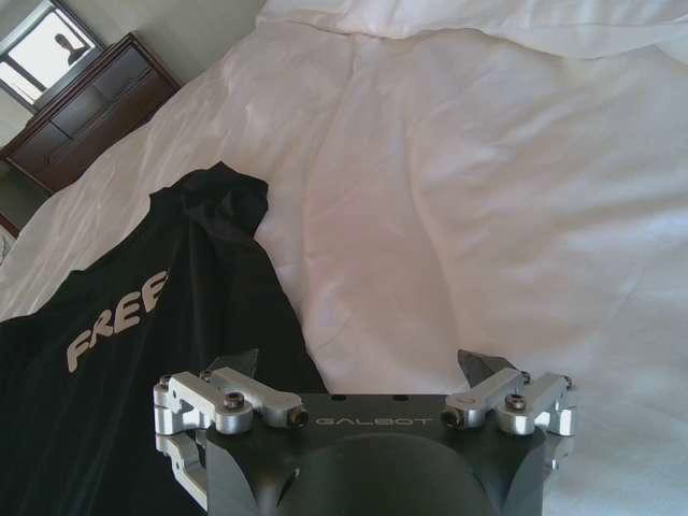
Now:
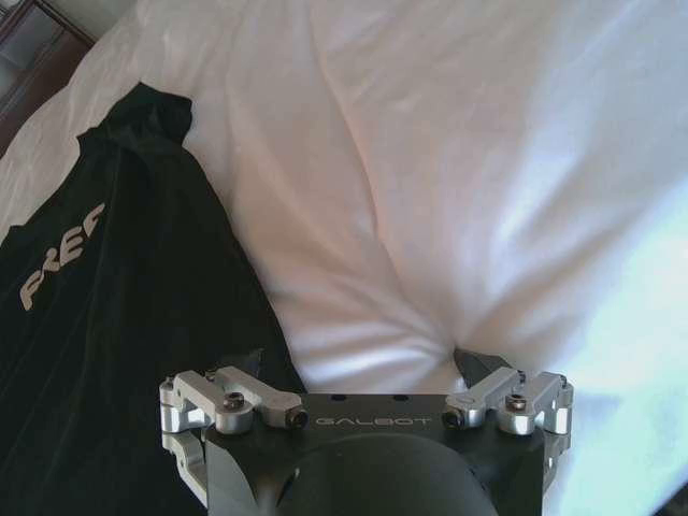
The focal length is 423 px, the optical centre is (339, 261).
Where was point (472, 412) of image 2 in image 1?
moved
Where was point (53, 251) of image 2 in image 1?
[108, 312]
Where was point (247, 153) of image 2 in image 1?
[325, 268]
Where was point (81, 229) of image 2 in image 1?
[139, 295]
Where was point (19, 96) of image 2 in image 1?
[101, 123]
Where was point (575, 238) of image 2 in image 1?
out of view
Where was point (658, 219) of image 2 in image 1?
out of view
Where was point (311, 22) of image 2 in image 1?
[406, 136]
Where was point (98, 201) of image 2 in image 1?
[160, 267]
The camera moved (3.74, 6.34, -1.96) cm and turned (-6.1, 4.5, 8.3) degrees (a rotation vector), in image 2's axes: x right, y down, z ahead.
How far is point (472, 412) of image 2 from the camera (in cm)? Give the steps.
Match in image 1: it moved, so can't triangulate
Depth ~ 12.1 cm
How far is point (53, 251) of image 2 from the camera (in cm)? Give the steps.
Match in image 1: (108, 312)
Lens distortion: small
Corrected for the turn = (108, 312) rotated by (6.1, -4.5, -8.3) degrees = (73, 305)
Parallax in y = 305 - 251 = 54 px
Pixels from centre = 305 - 261 = 44 px
Depth = (focal length * move down - pixels from centre * move ahead) / parallax = (423 * 6.34 - 44 * (-1.96)) / 54 = (2681.82 - (-86.24)) / 54 = 2768.06 / 54 = 51.3 cm
